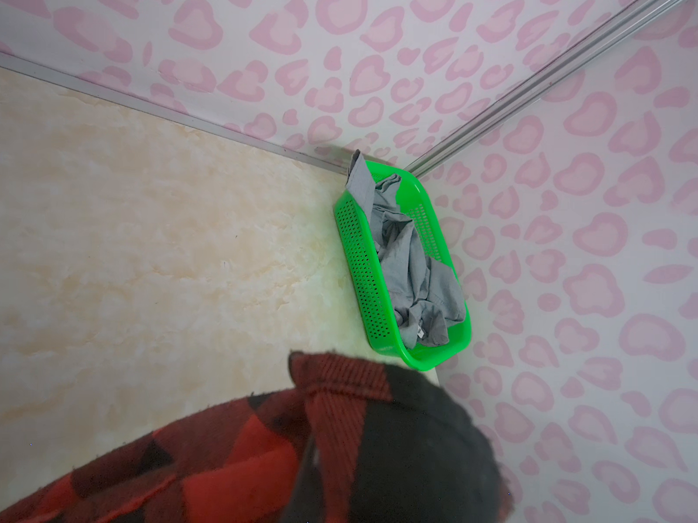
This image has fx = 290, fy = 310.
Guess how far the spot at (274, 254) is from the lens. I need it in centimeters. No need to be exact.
48 centimeters
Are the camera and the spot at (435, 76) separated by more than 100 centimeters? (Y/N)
N
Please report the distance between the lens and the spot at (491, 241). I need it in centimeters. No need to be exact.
67 centimeters
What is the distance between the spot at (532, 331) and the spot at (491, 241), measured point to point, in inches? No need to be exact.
7 inches
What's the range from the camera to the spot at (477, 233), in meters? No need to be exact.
0.69 meters
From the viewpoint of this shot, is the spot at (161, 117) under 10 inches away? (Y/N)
N
